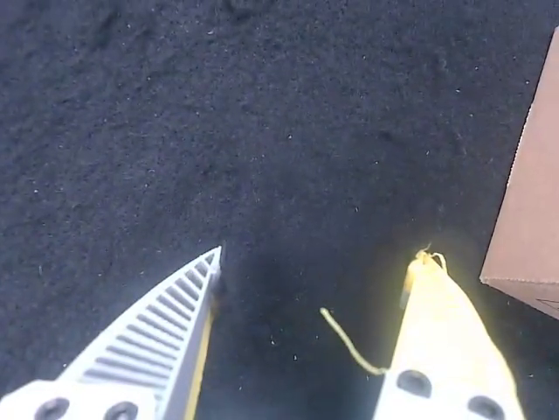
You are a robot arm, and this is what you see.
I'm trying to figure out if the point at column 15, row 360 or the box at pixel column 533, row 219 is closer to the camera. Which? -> Measured from the camera, the closer of the point at column 15, row 360 and the box at pixel column 533, row 219 is the point at column 15, row 360.
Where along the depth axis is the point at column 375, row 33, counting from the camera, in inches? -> Looking through the camera, the point at column 375, row 33 is about 7.9 inches away.
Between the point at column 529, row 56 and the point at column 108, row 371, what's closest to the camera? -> The nearer to the camera, of the point at column 529, row 56 and the point at column 108, row 371, is the point at column 108, row 371.
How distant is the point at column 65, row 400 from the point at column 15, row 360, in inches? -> The distance separating the point at column 15, row 360 and the point at column 65, row 400 is roughly 4.0 inches.
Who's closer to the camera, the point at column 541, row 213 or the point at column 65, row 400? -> For the point at column 541, row 213 versus the point at column 65, row 400, closer to the camera is the point at column 65, row 400.
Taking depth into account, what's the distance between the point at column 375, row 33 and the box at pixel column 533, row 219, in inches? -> The real-world distance between the point at column 375, row 33 and the box at pixel column 533, row 219 is approximately 4.6 inches.
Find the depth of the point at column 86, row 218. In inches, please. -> Along the camera's viewing axis, the point at column 86, row 218 is 6.4 inches out.
